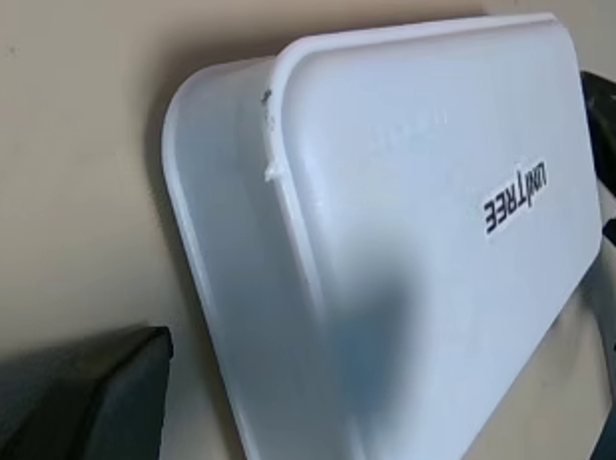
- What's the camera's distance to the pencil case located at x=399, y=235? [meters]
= 0.15
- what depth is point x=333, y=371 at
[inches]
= 5
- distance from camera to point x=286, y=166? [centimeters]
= 12
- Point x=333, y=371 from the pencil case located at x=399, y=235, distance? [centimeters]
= 3
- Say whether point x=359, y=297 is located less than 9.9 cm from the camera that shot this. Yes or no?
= no
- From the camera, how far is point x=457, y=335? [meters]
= 0.16
